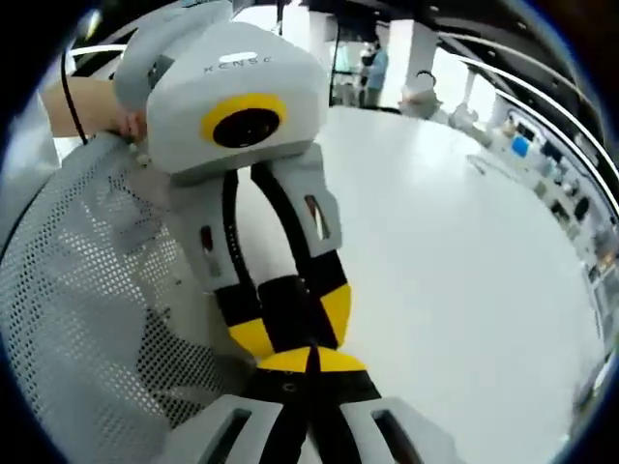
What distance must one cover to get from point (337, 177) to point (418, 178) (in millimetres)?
152

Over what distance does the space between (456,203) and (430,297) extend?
205 mm

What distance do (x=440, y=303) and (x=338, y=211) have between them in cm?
14.0

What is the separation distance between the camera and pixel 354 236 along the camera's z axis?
0.687 ft

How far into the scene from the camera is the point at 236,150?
0.071 meters

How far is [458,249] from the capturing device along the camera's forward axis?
206 mm

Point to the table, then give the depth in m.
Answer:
(464, 270), 0.187 m

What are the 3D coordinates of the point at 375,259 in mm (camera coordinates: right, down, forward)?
(63, 12, 191)

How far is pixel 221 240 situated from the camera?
0.309ft

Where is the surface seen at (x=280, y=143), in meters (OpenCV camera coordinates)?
(-0.013, -0.045, 0.079)

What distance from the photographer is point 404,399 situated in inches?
4.32

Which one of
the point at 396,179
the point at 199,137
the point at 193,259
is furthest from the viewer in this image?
the point at 396,179

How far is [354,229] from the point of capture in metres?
0.216

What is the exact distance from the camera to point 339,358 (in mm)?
87

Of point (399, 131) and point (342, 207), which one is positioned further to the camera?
point (399, 131)

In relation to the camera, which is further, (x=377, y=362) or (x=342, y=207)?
(x=342, y=207)

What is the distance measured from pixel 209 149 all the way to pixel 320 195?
0.208 ft

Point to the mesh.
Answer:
(77,300)

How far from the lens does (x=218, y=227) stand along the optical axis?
0.093 metres
